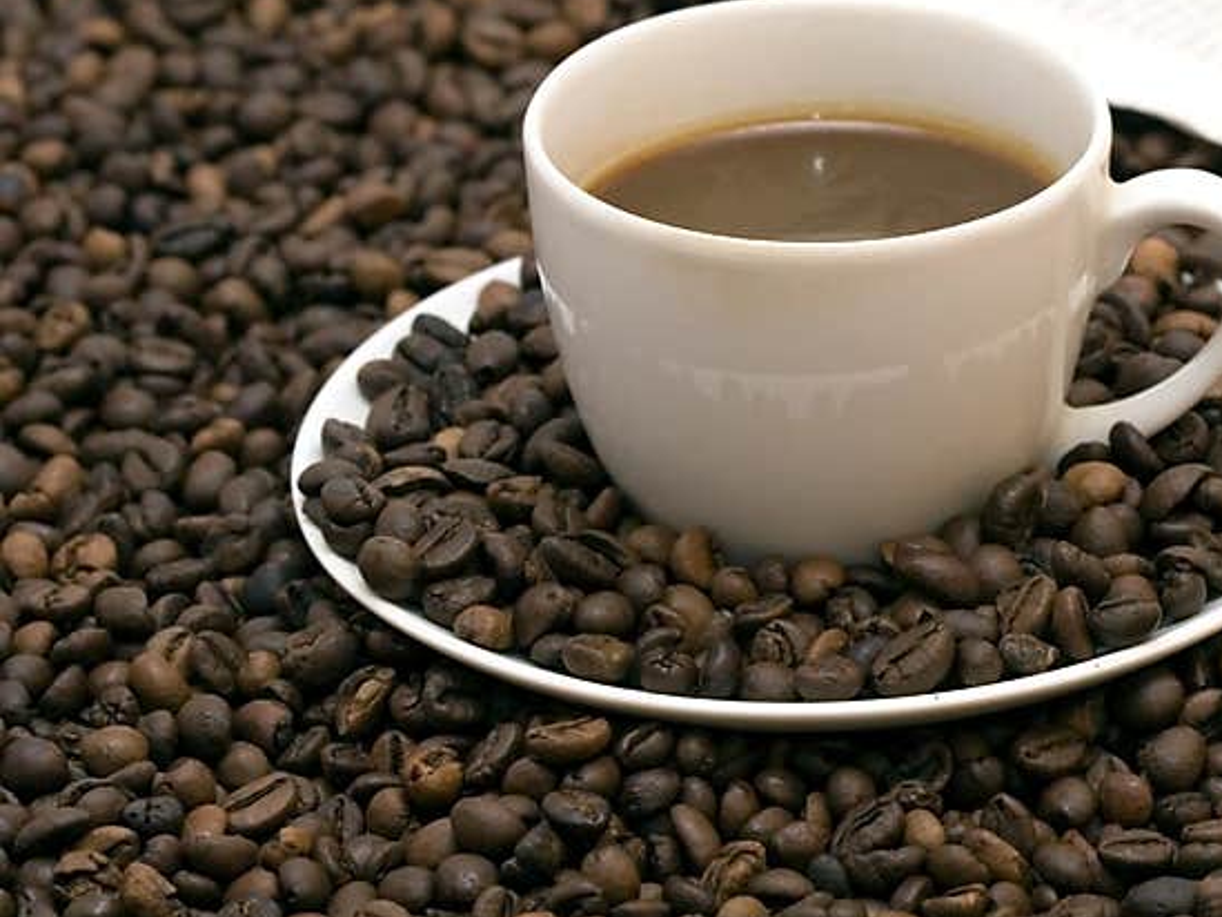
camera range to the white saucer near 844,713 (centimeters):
55.0
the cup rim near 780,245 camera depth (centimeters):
54.2
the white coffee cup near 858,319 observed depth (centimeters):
54.9
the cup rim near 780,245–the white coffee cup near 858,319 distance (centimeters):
1.5
